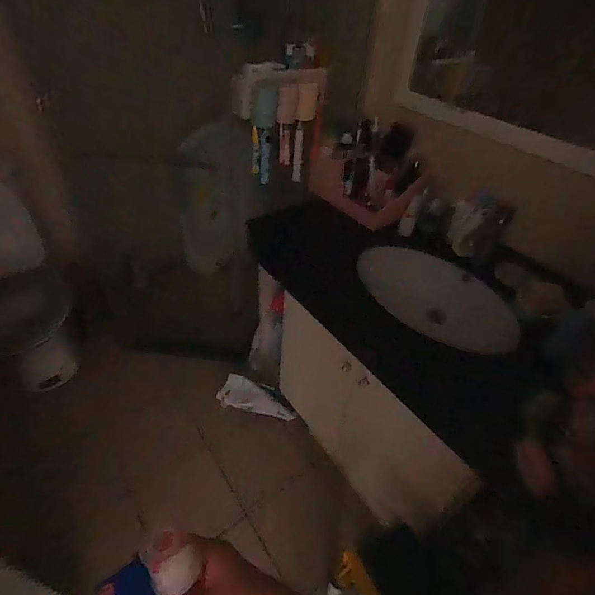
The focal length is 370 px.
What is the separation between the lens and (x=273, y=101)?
1001 mm

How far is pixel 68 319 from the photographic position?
1.28 m

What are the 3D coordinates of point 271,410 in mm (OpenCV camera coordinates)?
(-101, 440, 1437)

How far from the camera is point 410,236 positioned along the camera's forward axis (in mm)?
1166

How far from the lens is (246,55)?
1713 mm

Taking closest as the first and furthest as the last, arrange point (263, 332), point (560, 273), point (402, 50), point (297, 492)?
point (560, 273)
point (402, 50)
point (297, 492)
point (263, 332)

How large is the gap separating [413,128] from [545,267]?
0.58 metres

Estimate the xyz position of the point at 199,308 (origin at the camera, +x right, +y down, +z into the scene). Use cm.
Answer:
(-40.2, 4.7, 151.7)

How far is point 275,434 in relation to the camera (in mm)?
1416

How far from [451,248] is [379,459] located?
67.2 cm

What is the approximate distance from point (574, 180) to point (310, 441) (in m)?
1.15

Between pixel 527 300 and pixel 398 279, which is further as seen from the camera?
pixel 398 279

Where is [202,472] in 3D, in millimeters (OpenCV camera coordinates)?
(-342, 630, 1323)

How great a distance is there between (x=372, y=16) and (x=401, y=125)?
32.8cm

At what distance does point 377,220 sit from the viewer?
3.953 feet

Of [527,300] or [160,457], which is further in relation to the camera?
[160,457]

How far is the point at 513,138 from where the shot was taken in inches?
40.91

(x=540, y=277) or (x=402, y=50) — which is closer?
(x=540, y=277)

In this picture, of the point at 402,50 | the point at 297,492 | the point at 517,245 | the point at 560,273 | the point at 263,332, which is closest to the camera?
the point at 560,273

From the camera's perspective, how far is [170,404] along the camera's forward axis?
4.560ft

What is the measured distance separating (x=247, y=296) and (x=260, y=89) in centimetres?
80.8

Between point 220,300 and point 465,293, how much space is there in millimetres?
945

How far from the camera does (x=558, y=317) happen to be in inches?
33.10
